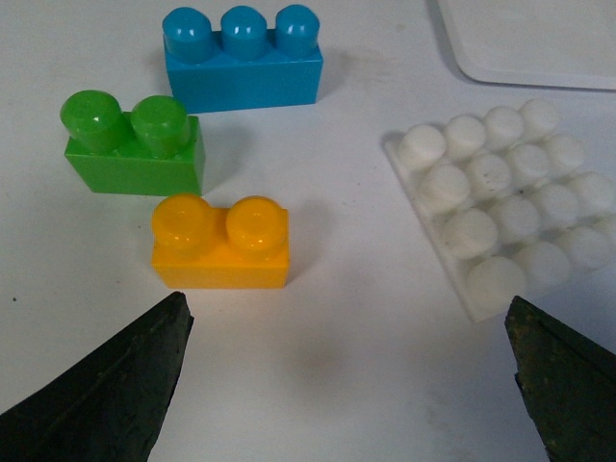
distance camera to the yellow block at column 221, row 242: 175 mm
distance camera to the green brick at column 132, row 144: 194 mm
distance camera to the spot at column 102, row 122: 179 mm
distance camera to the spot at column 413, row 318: 220 mm
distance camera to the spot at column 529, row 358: 90 mm
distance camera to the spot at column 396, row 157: 259 mm
